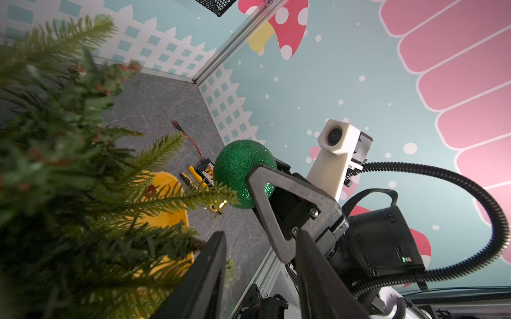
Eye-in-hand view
How far across, left or right, is the glittery green ball near (x=243, y=153) from the jaws? [cm] Return JSON. Use signs: + is right. Answer: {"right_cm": -1.1}
Robot, how far up or down in your own frame do you need to shift to line up with the glittery green ball near (x=243, y=153)? [cm] Return JSON. Positive means down. Answer: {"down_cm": -2.2}
Is the glittery green ball near (x=243, y=153) beyond where the jaws end up after a 3.9 cm advance along their pointing direction? Return JSON. Answer: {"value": true}
